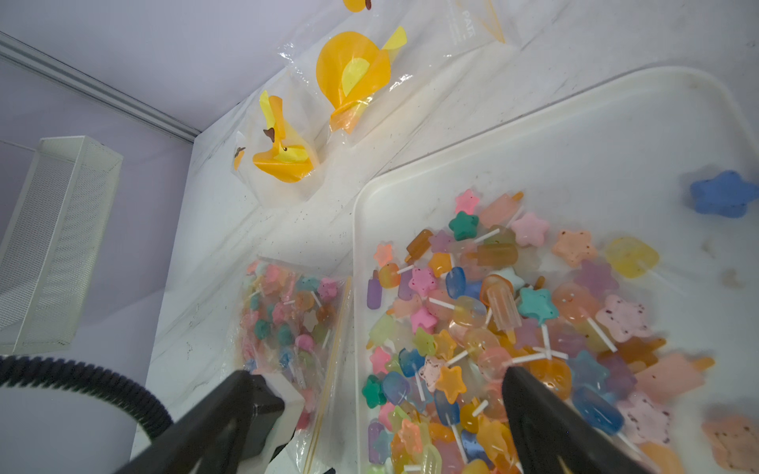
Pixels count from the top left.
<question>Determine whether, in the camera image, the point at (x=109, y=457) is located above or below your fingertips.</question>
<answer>The point at (x=109, y=457) appears below the fingertips in the camera image.</answer>
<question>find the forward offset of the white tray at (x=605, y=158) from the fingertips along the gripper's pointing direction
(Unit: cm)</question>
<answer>Around 12 centimeters to go.</answer>
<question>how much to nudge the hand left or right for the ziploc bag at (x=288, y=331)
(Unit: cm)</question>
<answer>From here, 10 centimeters left.</answer>
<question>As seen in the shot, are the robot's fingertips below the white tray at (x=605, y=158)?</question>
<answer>Yes.</answer>
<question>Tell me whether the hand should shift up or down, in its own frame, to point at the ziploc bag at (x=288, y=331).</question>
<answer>Shift down.</answer>
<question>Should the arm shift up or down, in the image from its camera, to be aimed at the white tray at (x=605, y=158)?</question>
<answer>Should be up.</answer>
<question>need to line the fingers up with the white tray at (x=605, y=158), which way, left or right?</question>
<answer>Right, that's it.</answer>
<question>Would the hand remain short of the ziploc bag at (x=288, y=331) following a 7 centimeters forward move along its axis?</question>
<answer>yes</answer>
